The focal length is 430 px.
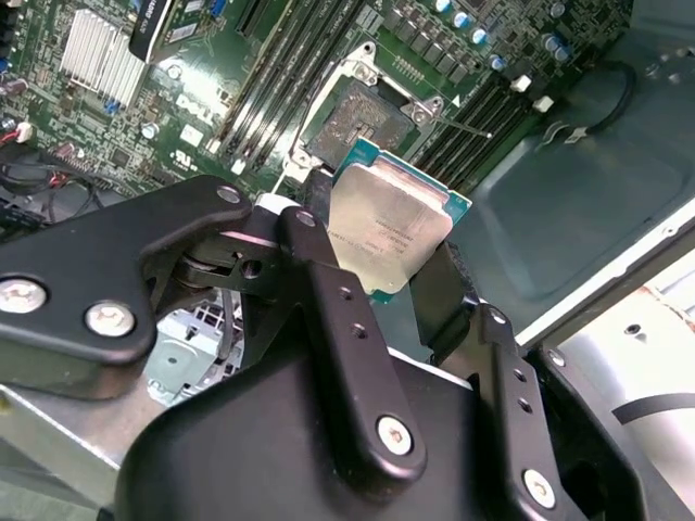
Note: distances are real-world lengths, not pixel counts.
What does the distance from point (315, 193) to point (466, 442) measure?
0.270 feet

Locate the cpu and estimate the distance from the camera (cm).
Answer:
(390, 227), 14.8 cm

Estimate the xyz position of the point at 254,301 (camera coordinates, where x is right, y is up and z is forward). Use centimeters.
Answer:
(-2.3, -1.1, 11.0)

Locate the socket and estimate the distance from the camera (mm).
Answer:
[358, 118], 286 mm

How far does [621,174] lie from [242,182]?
23.8cm

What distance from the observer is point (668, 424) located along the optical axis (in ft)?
1.02

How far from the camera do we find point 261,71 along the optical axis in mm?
271

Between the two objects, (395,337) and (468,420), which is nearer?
(468,420)

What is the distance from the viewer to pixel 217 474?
0.05m

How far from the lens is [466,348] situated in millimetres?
113

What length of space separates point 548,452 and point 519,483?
14mm

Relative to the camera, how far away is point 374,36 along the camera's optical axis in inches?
10.21

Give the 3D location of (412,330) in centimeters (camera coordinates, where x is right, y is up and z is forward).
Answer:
(4.4, -4.8, 28.6)

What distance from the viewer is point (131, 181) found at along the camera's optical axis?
319 mm

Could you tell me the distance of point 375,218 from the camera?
0.479ft

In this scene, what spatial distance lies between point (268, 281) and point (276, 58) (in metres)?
0.21

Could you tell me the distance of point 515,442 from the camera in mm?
74

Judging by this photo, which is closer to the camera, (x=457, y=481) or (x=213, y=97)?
(x=457, y=481)

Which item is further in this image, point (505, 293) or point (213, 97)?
point (213, 97)
